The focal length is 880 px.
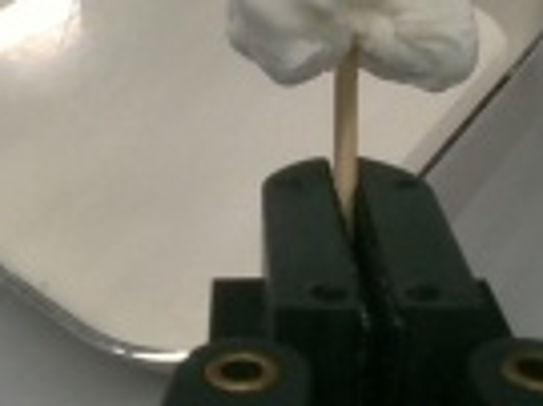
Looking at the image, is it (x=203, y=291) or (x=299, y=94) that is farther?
(x=299, y=94)

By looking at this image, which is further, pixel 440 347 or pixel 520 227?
pixel 520 227

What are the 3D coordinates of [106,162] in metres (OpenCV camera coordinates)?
(-0.038, -0.009, 0.198)

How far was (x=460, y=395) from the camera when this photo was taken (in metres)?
0.071

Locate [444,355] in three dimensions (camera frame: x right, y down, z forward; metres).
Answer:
(0.015, 0.013, 0.075)

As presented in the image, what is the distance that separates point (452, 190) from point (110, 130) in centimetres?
8.0

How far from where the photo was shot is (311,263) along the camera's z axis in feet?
0.275

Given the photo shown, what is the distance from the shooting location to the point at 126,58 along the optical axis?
221 mm

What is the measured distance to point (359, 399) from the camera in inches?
3.11

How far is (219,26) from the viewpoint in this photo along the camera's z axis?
229 mm

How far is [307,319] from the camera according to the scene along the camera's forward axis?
3.04 inches

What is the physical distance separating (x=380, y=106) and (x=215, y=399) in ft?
0.500

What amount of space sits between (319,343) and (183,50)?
15.6cm

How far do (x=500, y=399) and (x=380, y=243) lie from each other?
0.076ft

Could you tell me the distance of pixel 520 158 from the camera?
0.661 feet

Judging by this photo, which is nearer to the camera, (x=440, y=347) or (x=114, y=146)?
(x=440, y=347)

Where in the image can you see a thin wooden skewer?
(351, 126)

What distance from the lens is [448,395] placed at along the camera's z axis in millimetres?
75
